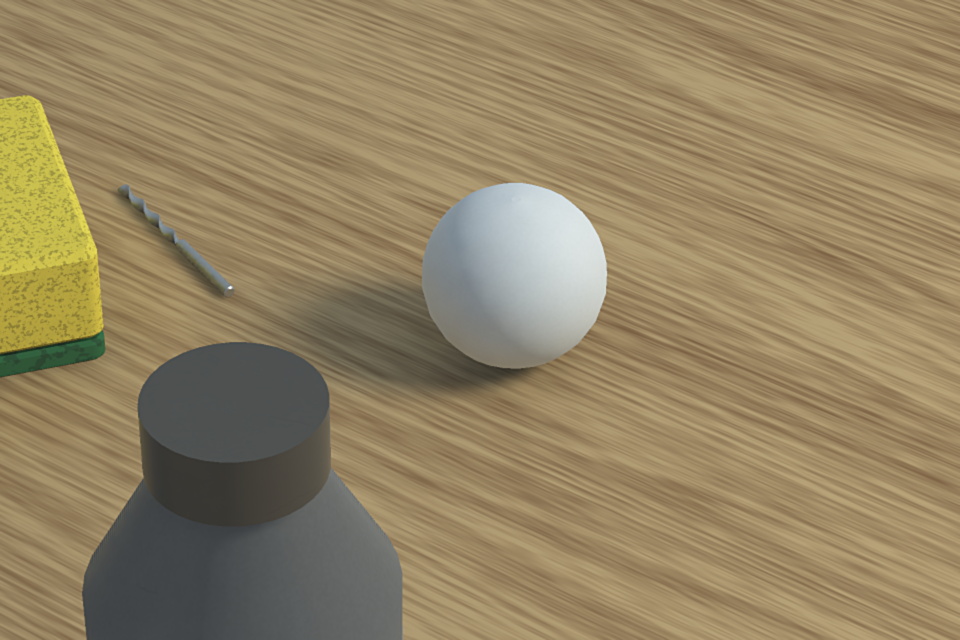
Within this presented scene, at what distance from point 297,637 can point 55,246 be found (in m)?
0.213

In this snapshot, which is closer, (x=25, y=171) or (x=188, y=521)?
(x=188, y=521)

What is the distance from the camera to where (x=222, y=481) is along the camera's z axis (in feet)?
1.379

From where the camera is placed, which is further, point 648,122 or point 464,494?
point 648,122

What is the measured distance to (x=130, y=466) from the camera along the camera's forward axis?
0.611 meters

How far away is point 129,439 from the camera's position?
2.030 ft

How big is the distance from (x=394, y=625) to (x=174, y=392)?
54 mm

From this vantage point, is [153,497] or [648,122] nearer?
[153,497]

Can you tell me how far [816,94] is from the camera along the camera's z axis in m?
0.738

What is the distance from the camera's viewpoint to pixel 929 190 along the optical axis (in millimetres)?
702

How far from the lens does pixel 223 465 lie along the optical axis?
16.47 inches

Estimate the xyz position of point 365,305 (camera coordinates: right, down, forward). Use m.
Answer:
(-0.028, -0.003, 0.660)

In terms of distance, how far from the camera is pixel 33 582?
58.1 cm

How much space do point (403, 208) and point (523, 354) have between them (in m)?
0.084

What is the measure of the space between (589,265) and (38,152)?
0.449 ft

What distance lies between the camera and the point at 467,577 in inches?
23.00

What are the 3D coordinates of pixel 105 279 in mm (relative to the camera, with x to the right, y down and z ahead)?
(-91, -10, 667)
